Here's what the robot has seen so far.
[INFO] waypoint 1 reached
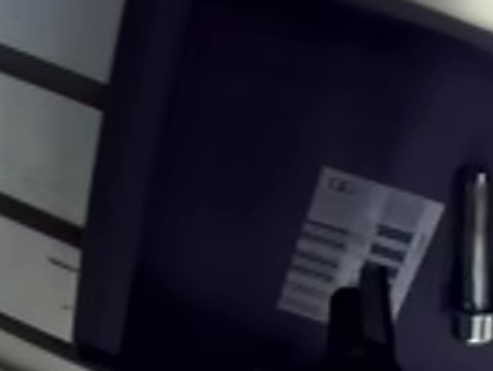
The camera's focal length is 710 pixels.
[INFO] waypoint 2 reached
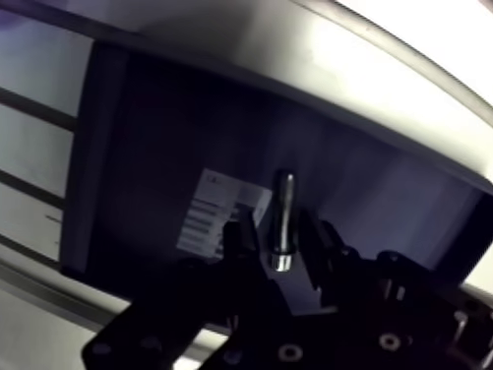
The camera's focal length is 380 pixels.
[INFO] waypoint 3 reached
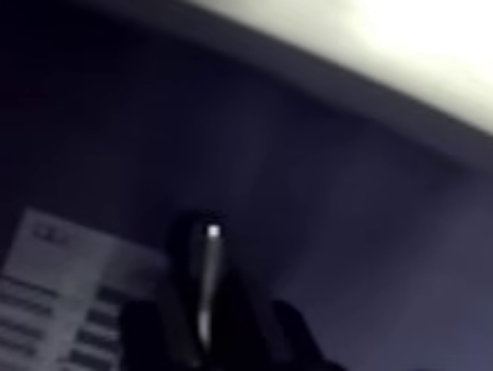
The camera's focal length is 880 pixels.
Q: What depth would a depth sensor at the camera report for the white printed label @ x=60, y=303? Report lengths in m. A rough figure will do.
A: About 0.18 m
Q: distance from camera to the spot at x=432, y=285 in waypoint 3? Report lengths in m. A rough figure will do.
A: About 0.19 m
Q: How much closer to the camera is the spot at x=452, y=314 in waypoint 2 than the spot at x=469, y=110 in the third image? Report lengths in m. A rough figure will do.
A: 0.08 m
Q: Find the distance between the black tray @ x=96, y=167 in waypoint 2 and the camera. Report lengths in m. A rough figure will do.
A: About 0.15 m
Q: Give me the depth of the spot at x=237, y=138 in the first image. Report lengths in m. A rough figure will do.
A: About 0.20 m
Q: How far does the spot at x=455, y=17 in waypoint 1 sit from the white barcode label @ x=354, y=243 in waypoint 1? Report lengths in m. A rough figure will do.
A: About 0.07 m
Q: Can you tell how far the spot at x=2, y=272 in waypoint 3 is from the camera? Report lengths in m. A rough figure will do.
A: About 0.18 m
